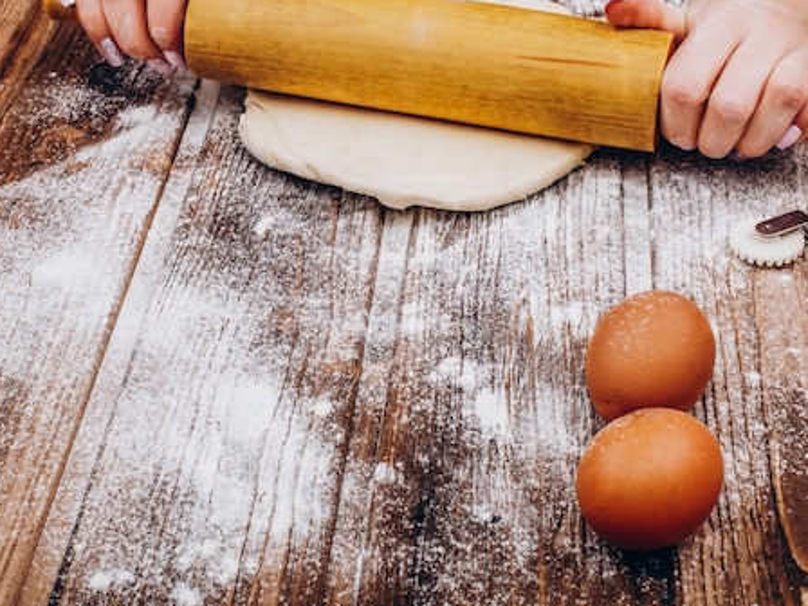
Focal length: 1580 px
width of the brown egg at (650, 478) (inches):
1.9
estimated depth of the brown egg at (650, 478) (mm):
558
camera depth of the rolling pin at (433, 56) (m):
0.704
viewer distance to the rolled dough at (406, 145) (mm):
723
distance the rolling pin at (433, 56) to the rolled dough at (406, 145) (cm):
4.4
